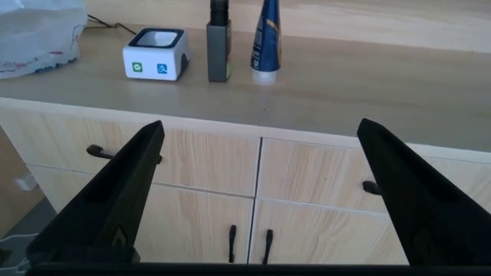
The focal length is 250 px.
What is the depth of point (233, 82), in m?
0.438
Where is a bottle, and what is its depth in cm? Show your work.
Position in the image: (219, 27)
Endpoints: (207, 41), (230, 41)
Apparent size = 230 - 207 = 23 px
Real size ≈ 3.9 cm
Distance from the camera = focal length · real size / apparent size = 250 · 3.9 / 23 = 42.4 cm
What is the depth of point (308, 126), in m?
0.341
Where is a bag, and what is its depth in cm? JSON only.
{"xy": [29, 20], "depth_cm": 53.8}
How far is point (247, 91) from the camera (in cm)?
41.4
